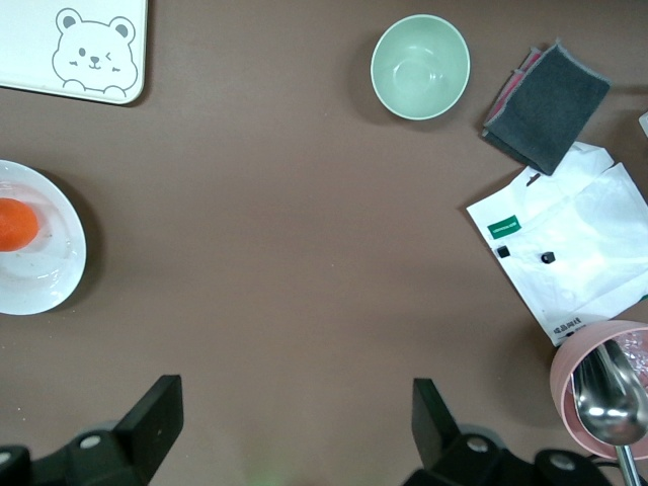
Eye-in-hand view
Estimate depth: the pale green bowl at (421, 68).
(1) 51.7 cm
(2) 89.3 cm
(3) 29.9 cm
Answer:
(1)
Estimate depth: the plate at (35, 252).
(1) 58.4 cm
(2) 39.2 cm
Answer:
(1)
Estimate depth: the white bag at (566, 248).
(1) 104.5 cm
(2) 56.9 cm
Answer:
(2)
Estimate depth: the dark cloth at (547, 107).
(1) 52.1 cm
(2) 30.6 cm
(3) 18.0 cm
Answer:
(1)
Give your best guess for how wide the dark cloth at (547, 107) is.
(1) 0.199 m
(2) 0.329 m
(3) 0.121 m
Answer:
(3)
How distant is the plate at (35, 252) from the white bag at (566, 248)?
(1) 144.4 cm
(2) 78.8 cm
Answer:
(2)
